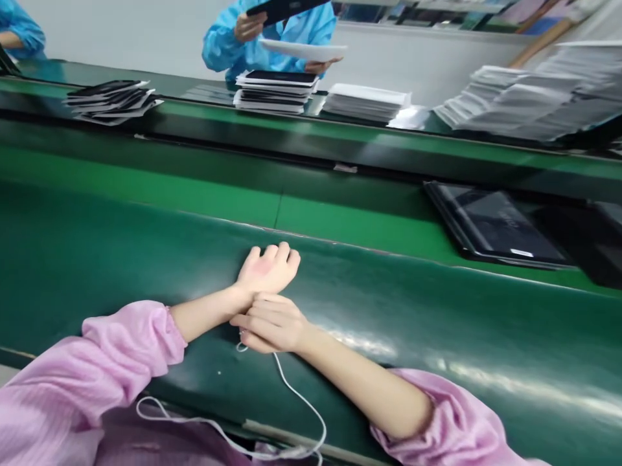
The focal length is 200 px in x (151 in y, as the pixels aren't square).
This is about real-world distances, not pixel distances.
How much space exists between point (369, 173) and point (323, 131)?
1.065 feet

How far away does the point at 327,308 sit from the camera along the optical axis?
1.171 ft

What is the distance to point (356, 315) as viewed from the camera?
36.9cm

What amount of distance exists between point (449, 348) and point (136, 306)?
0.431 metres

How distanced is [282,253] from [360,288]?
154 mm

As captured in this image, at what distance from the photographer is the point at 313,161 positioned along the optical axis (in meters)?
0.613

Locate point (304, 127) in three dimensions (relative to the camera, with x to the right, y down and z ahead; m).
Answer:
(-0.026, -0.495, 0.791)

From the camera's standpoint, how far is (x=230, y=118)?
693 millimetres

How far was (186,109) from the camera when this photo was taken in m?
0.630

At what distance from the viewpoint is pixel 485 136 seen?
3.250 feet

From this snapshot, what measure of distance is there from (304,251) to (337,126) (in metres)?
0.690

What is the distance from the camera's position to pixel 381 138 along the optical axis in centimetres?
88.6

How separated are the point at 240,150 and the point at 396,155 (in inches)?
23.15

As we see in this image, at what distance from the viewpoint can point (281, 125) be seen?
0.760m

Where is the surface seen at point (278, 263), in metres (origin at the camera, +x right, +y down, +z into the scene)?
(-0.045, 0.058, 0.307)

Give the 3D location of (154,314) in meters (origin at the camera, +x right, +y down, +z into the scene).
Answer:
(-0.163, 0.125, 0.181)

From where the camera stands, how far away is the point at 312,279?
0.374 metres
